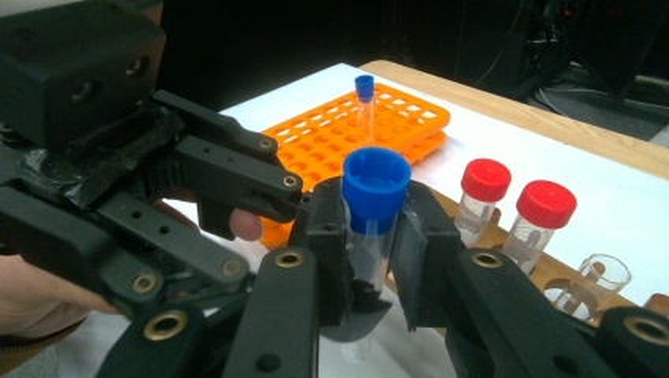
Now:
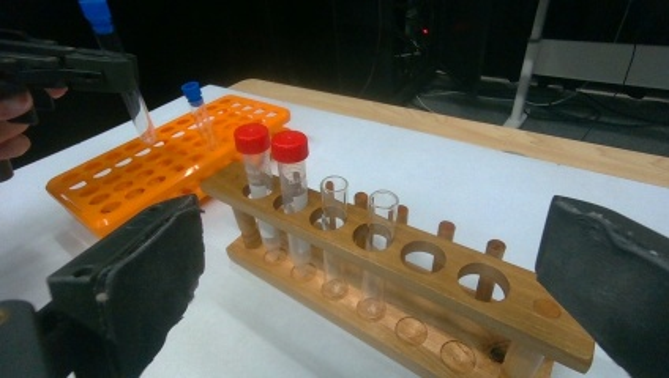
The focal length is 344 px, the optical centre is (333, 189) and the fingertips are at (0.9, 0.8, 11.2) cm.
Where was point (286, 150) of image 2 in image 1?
[550, 213]
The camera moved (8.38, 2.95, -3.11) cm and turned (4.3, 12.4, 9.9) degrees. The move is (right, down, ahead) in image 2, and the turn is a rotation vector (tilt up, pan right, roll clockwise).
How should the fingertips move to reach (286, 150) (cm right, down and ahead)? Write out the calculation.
Match in image 1: (550, 213)
Lens distortion: small
Without the rotation = (550, 213) rotated by (-4.3, -12.4, -9.9) degrees = (461, 207)
Parallax in x = 461 − 286 = 175 px
Pixels from centre = 461 − 333 = 128 px
Depth = (focal length × move right − pixels from centre × move ahead) ÷ parallax = (344 × 8.38 − 128 × (-3.11)) ÷ 175 = (2882.72 − (-398.08)) ÷ 175 = 3280.8 ÷ 175 = 18.7 cm
Right of the camera = (x − centre x) × depth ÷ focal length = (286 − 333) × 18.7 ÷ 344 = -2.6 cm
Down from the camera = (y − centre y) × depth ÷ focal length = (150 − 189) × 18.7 ÷ 344 = -2.1 cm
From the fingertips = (right, down, depth) − fingertips = (-2.6, -2.1, 18.7) − (0.9, 0.8, 11.2) = (-3.5, -2.9, 7.5) cm
If I closed now, would that point be between the fingertips? no
